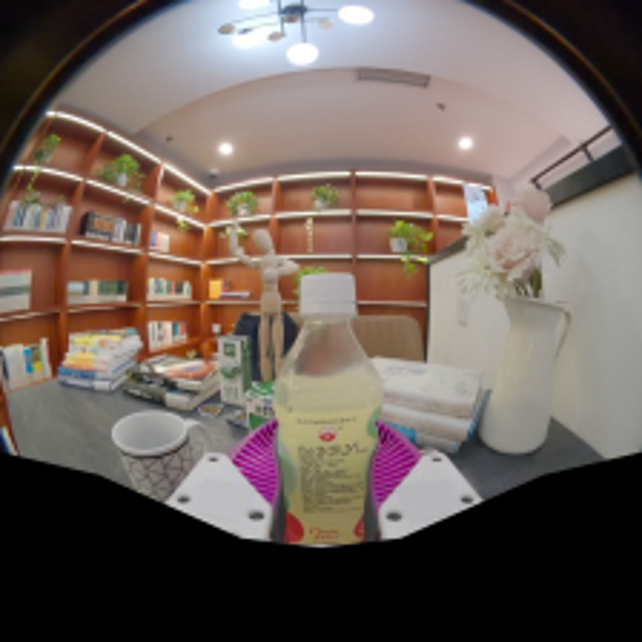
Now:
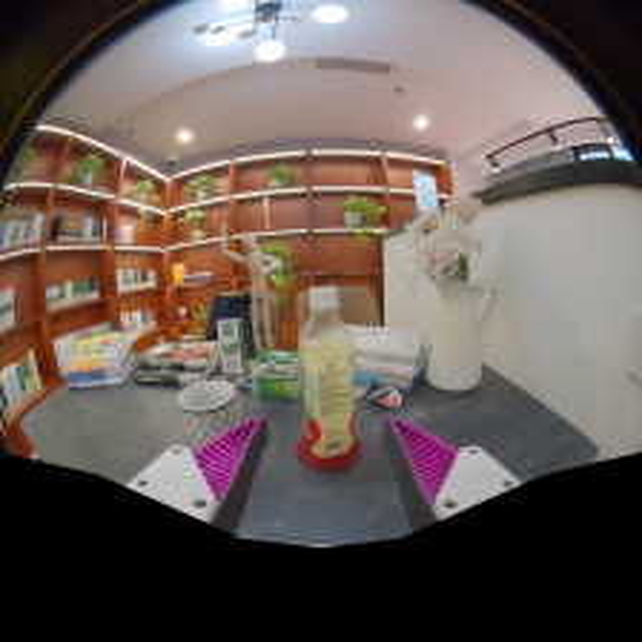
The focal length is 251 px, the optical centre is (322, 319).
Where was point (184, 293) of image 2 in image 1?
[220, 310]
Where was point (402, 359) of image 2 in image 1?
[453, 409]
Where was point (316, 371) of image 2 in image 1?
[298, 443]
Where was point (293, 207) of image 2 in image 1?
[337, 230]
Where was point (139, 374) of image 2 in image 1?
[128, 384]
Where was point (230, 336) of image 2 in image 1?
[232, 358]
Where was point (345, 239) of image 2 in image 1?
[390, 266]
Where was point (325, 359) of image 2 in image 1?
[318, 423]
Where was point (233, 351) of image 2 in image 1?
[234, 376]
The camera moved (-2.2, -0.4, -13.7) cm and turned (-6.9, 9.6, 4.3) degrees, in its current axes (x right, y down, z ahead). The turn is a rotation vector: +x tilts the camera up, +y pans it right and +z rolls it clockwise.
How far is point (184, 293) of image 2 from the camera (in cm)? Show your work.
Same point in image 1: (220, 310)
Lens distortion: too large to triangulate
Estimated depth ≈ 254.6 cm
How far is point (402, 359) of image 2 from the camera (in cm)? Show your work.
Same point in image 1: (453, 409)
Lens distortion: too large to triangulate
Estimated depth ≈ 44.0 cm
